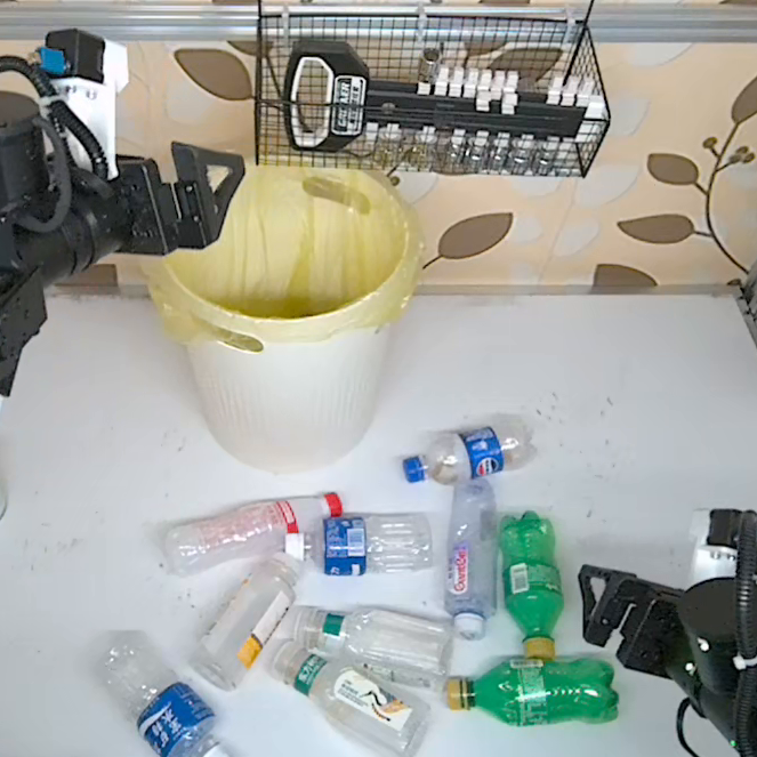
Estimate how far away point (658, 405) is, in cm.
109.5
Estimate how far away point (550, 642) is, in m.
0.865
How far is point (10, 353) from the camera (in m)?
0.457
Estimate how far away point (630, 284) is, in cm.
123.8
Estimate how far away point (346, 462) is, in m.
1.043
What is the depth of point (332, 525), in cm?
91.6
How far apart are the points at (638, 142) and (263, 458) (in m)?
0.617
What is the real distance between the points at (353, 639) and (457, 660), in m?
0.110
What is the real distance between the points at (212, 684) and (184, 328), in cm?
36.4
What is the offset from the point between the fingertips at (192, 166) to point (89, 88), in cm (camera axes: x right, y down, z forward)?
-5.4, -2.6, -10.0
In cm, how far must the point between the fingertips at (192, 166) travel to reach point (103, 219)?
12.6
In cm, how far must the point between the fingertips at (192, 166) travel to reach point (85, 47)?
13.6
